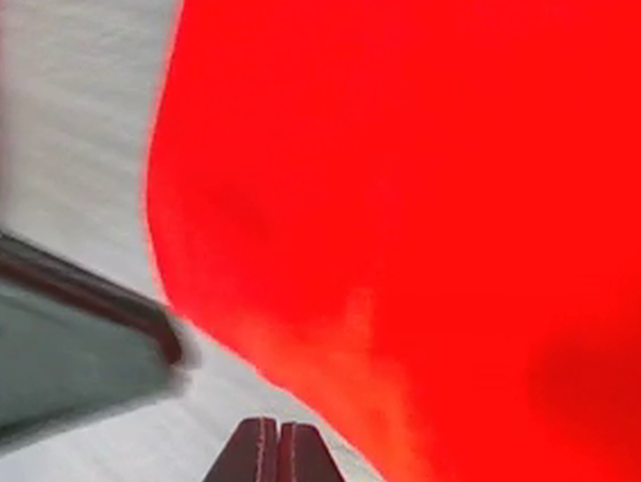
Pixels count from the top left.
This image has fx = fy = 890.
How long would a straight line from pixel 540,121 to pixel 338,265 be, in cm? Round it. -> 6
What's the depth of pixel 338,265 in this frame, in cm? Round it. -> 21
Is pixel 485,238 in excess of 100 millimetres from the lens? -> yes
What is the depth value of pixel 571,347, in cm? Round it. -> 16
